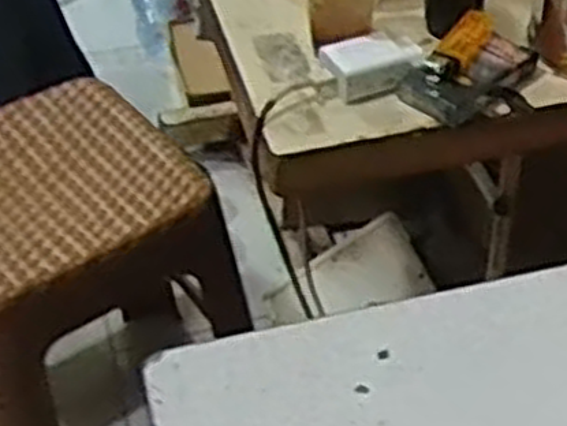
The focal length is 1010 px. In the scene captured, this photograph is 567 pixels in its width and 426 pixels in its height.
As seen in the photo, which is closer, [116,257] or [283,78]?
[283,78]

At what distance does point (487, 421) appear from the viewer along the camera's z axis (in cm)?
49.3

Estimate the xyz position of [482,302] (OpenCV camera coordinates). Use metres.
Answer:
(0.108, 0.049, 0.542)

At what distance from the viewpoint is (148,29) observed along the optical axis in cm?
201.0

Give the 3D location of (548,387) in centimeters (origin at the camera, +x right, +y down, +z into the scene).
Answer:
(13.6, 8.9, 50.7)

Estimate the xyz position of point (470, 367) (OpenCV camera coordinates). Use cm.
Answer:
(9.6, 8.0, 51.4)

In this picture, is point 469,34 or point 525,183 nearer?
point 469,34

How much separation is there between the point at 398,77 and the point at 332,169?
8.1 cm

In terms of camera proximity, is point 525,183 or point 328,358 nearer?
point 328,358

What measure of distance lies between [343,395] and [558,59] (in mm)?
341

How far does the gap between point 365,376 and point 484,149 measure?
263mm

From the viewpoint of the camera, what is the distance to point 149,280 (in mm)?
1045

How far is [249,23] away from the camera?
81.5 centimetres

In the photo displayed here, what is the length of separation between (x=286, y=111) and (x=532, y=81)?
0.580 ft

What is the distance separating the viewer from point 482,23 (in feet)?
2.416

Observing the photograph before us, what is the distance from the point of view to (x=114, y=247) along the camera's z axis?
40.77 inches

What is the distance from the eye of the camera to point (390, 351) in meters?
0.517

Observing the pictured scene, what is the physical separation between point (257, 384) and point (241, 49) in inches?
14.33

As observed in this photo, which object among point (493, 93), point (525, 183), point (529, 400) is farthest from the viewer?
point (525, 183)

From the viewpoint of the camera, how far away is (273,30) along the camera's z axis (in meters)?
0.797

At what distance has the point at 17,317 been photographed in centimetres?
95.6

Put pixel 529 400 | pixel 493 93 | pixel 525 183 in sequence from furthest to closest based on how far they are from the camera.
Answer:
1. pixel 525 183
2. pixel 493 93
3. pixel 529 400

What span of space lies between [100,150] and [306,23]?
18.20 inches
